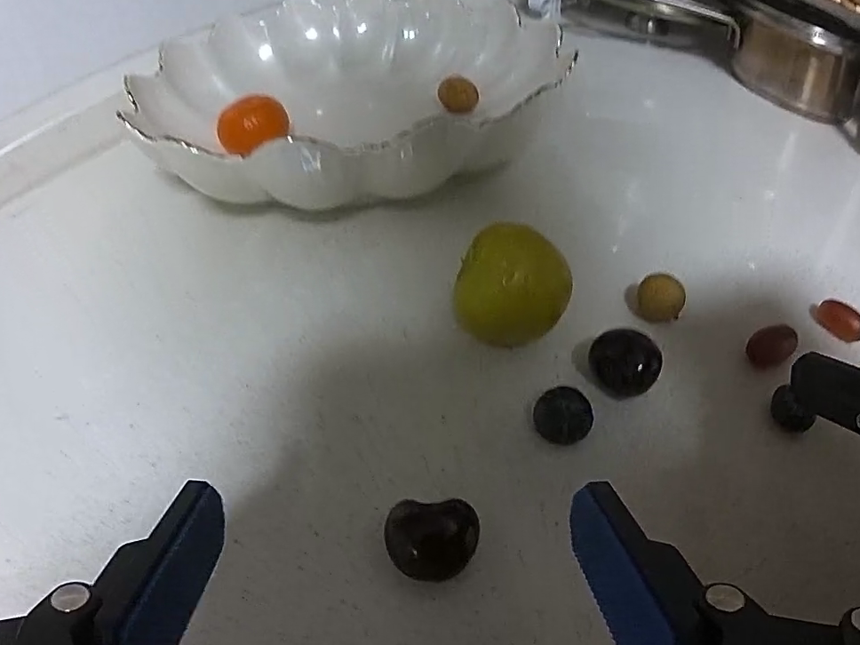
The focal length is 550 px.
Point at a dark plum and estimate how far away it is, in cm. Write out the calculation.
Location: (432, 537)
Edges: (384, 540), (479, 540)
Apparent size = 479 − 384 = 95 px
True size ≈ 2.8 cm
Depth = focal length × true size ÷ apparent size = 550 × 2.8 ÷ 95 = 16.2 cm
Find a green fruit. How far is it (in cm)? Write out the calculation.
Location: (512, 284)
Edges: (493, 347), (533, 228)
Apparent size = √((533 − 493)² + (347 − 228)²) = 126 px
True size ≈ 4.8 cm
Depth = focal length × true size ÷ apparent size = 550 × 4.8 ÷ 126 = 21.0 cm
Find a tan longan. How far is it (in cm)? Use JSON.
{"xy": [658, 298], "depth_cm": 21.5}
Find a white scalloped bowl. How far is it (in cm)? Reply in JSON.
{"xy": [314, 167], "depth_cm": 22.2}
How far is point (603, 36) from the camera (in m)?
0.49
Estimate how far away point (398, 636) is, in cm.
15.1
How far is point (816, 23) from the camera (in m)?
0.31
